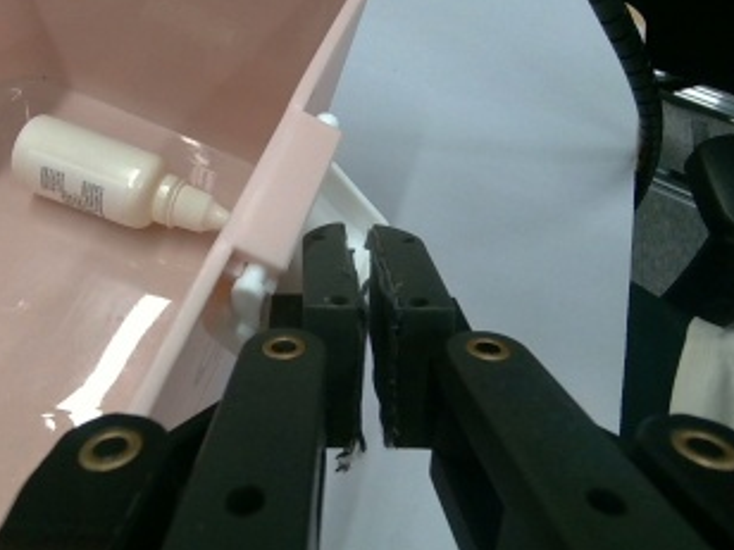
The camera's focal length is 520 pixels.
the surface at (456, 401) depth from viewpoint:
7 cm
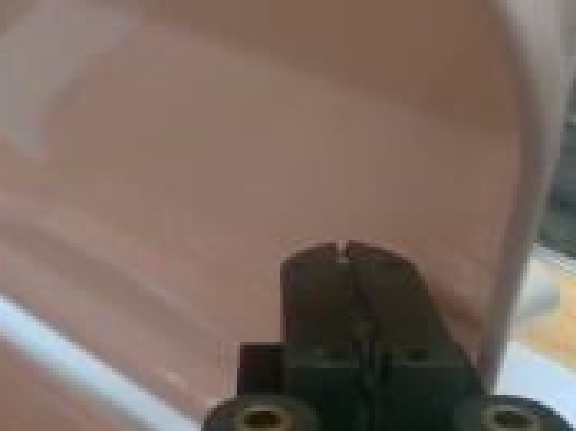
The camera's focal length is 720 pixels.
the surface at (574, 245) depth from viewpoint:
133 cm
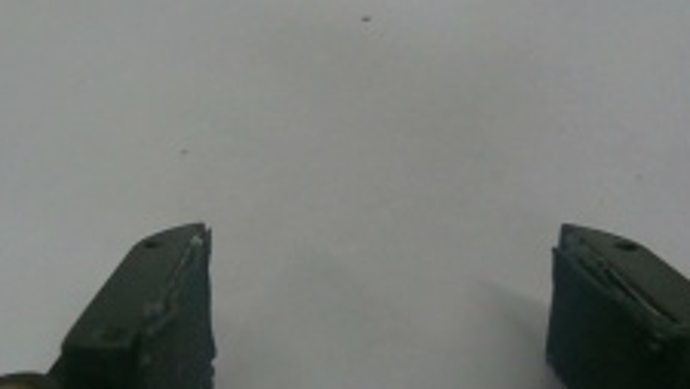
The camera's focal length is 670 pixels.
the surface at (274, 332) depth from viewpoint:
12 cm
